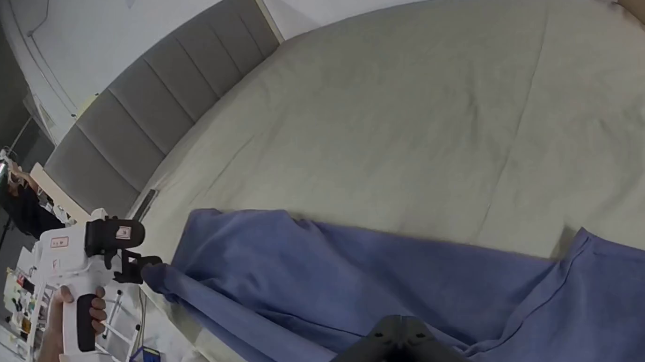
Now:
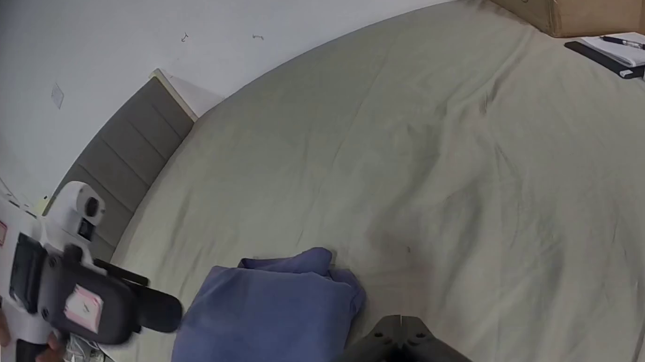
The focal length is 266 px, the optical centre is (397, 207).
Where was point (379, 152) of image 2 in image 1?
[574, 139]
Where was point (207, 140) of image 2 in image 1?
[304, 62]
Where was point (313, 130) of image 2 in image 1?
[474, 84]
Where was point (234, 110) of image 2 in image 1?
[338, 39]
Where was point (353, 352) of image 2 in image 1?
on the gripper
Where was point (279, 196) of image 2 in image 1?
[440, 150]
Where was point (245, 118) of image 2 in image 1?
[359, 49]
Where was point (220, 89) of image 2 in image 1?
[316, 17]
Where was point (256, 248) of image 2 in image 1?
[409, 208]
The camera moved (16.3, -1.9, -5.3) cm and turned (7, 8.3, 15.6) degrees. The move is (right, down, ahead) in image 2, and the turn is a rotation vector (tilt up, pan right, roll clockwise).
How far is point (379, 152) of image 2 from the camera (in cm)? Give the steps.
Match in image 1: (574, 139)
Lens distortion: too large to triangulate
Depth ≈ 34.3 cm
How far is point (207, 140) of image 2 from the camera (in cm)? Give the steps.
Match in image 1: (304, 62)
Lens distortion: too large to triangulate
Depth ≈ 71.8 cm
